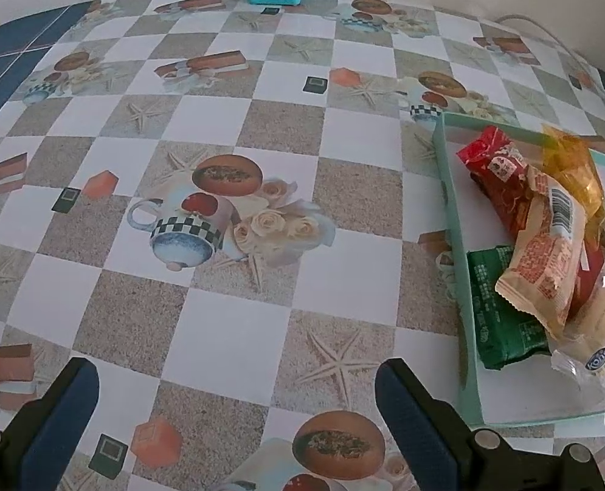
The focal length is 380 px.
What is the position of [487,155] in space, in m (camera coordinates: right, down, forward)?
(0.138, -0.066, 0.246)

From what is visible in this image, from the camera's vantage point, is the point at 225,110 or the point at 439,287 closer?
the point at 439,287

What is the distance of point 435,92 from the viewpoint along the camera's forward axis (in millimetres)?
337

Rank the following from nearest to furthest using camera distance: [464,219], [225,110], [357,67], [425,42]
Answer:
[464,219], [225,110], [357,67], [425,42]

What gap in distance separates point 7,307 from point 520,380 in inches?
14.54

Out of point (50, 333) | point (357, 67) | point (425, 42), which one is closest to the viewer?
point (50, 333)

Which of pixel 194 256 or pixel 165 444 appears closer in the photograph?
pixel 165 444

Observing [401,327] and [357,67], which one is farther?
[357,67]

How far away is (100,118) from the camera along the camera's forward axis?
30.7 cm

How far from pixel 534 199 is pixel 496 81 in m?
0.220

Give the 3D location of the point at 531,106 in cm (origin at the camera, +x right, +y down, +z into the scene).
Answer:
(26.6, -15.6, 34.4)

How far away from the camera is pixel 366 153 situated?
0.291 meters

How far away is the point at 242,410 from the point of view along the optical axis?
0.196 meters

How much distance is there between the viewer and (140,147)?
288 mm

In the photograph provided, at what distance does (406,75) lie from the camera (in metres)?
0.347

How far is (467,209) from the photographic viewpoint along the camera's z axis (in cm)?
26.7

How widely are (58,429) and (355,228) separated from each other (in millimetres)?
219

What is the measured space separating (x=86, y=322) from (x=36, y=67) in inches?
15.35

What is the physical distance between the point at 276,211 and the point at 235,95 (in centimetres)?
13.6

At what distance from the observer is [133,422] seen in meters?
0.185

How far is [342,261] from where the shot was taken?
24.5 centimetres

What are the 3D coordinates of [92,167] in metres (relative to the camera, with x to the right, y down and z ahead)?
(-0.176, -0.069, 0.278)
